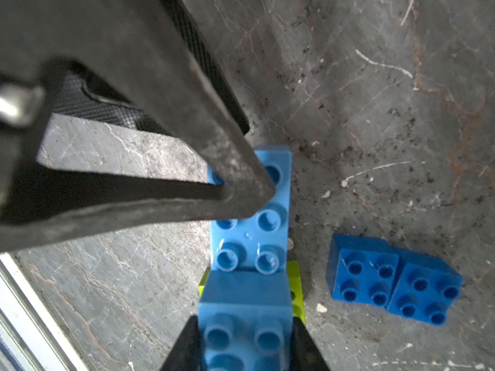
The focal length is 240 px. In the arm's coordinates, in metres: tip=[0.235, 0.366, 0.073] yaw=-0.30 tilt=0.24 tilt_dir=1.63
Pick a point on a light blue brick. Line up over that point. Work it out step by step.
Light blue brick: at (244, 346)
Going straight down, the gripper lands at: (251, 327)
Gap right in the image ≈ -0.001 m
Gap up in the image ≈ 0.004 m
Image right, in the arm's axes = (cos(yaw), sin(yaw)) = (cos(-0.30), sin(-0.30)) = (0.955, -0.296)
Image up, in the arm's axes = (-sin(yaw), cos(yaw)) = (0.296, 0.955)
Move = gap right · image right + gap up · image up = -0.001 · (0.955, -0.296) + 0.004 · (0.296, 0.955) = (0.000, 0.004) m
New position = tip + move = (0.235, 0.366) + (0.000, 0.004) = (0.235, 0.370) m
Distance to move = √(0.000² + 0.004²) = 0.004 m
Lined up to begin with (within 0.02 m)? 0.004 < 0.02, so yes
